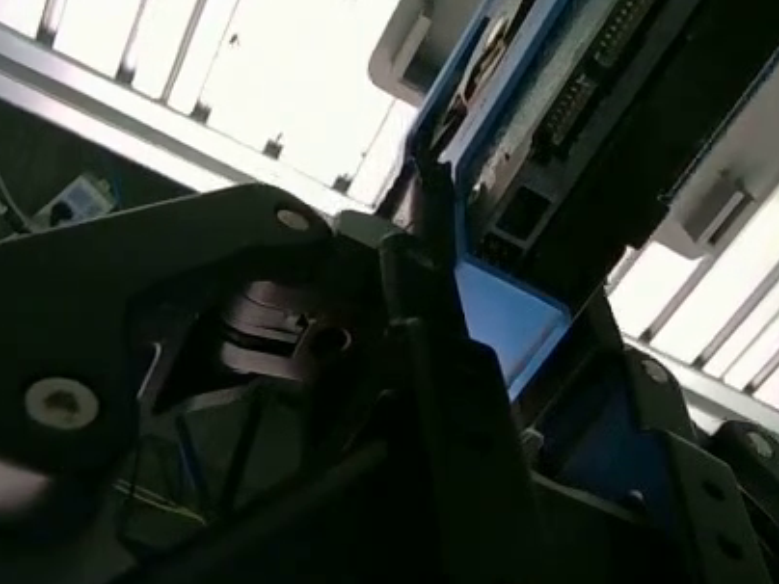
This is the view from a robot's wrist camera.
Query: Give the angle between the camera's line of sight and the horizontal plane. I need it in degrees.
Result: approx. 60 deg
